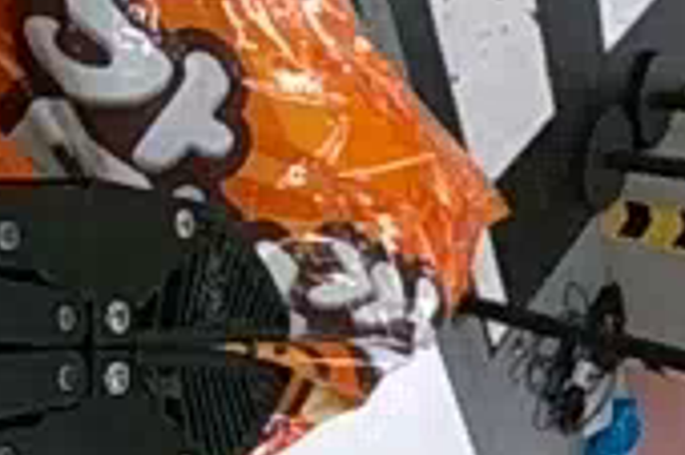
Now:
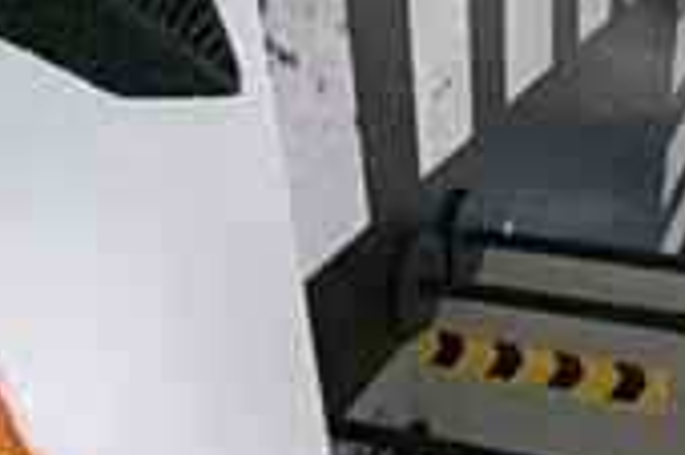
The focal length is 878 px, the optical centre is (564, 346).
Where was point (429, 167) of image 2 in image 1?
[613, 39]
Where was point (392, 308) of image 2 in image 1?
[579, 190]
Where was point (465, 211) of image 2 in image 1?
[652, 74]
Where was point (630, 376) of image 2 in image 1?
out of view
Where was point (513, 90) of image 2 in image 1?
out of view
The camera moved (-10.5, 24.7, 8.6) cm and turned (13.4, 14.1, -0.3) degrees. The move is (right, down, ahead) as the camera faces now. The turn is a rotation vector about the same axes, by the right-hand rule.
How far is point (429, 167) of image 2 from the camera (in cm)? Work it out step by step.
Match in image 1: (613, 39)
Lens distortion: small
Without the rotation = (613, 39) rotated by (-13.4, -14.1, 0.3) degrees = (398, 253)
Shift in y = 253 - 167 = 86 px
Pixels from centre = 253 - 346 = -93 px
Depth = (focal length · move down - pixels from centre · move ahead) / shift = (878 · 24.7 - (-93) · 8.6) / 86 = (21686.6 - (-799.8)) / 86 = 22486.4 / 86 = 261.5 cm
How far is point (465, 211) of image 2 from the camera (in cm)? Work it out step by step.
Match in image 1: (652, 74)
Lens distortion: small
Without the rotation = (652, 74) rotated by (-13.4, -14.1, 0.3) degrees = (435, 287)
Shift in y = 287 - 211 = 76 px
Pixels from centre = 287 - 346 = -59 px
Depth = (focal length · move down - pixels from centre · move ahead) / shift = (878 · 24.7 - (-59) · 8.6) / 76 = (21686.6 - (-507.4)) / 76 = 22194 / 76 = 292.0 cm
